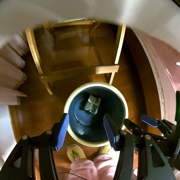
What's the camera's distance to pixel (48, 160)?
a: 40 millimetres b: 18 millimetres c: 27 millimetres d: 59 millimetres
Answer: a
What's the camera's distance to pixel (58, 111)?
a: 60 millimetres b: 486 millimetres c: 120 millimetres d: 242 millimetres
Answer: b
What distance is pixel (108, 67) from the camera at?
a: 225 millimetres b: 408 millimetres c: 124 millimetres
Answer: b
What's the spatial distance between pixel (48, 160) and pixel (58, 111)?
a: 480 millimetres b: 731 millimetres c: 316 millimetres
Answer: a
